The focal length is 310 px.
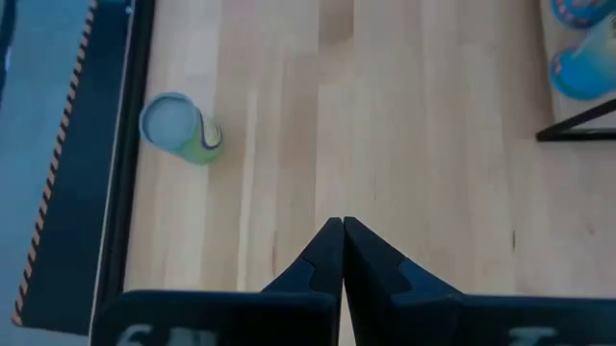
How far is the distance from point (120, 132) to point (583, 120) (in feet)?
1.769

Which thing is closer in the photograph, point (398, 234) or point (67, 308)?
point (398, 234)

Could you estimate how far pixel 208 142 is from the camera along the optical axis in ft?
1.225

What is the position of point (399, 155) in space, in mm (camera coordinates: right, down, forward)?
(113, -26, 395)

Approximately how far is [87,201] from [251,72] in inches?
47.88

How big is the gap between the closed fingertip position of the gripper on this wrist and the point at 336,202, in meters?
0.282

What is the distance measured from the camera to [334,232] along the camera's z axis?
0.091m

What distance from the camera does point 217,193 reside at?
0.403 meters

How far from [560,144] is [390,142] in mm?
209

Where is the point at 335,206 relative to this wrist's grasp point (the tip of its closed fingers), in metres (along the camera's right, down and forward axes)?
(0.021, 0.019, 0.280)

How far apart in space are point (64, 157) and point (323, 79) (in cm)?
139.9

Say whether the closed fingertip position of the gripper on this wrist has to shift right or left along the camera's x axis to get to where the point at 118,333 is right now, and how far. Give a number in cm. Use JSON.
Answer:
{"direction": "left", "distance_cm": 3.3}

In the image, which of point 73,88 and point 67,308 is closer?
point 67,308

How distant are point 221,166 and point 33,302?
1.365 m

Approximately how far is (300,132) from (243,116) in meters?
0.080

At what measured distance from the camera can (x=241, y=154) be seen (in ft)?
1.346

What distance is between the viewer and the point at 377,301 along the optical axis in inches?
2.60

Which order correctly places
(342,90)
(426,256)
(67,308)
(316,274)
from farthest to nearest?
(67,308)
(342,90)
(426,256)
(316,274)

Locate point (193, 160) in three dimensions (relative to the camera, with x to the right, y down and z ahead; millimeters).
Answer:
(-146, -19, 390)

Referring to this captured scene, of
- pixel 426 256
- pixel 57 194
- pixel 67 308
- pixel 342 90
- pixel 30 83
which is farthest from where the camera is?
pixel 30 83

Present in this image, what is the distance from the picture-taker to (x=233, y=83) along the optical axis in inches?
16.86

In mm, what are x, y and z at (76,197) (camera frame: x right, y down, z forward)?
(-972, 90, 1279)

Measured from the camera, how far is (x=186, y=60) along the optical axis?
43.9cm

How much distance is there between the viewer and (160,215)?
1.323 feet

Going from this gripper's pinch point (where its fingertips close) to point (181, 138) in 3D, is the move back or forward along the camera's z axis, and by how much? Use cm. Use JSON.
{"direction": "forward", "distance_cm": 22.6}

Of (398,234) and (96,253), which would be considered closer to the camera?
(398,234)

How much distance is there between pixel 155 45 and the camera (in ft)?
1.461
